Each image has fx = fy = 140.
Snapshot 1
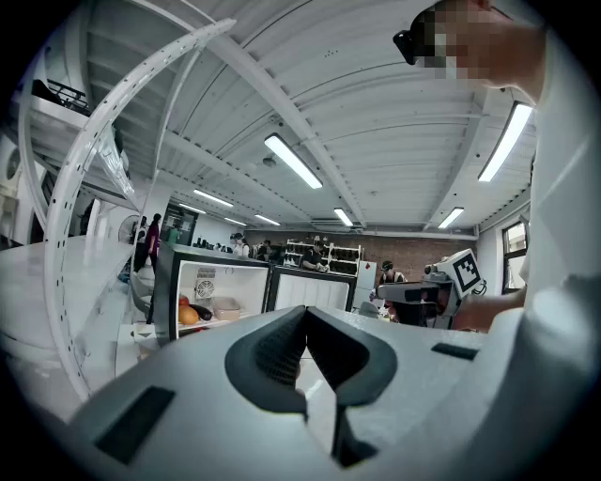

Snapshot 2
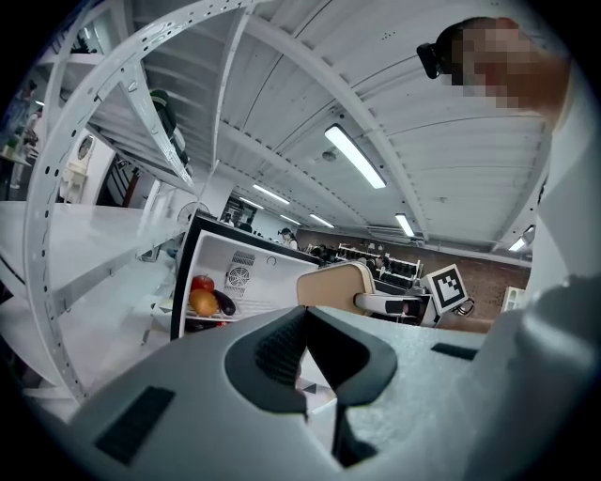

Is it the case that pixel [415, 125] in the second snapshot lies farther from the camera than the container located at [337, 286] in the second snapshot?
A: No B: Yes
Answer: B
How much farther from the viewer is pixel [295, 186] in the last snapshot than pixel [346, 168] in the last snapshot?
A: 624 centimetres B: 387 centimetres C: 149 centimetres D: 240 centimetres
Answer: C
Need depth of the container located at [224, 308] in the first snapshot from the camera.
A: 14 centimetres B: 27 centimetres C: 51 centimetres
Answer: C
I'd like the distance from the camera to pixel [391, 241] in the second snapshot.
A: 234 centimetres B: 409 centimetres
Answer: B
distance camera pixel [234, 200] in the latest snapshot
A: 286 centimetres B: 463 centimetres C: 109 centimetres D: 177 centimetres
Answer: B
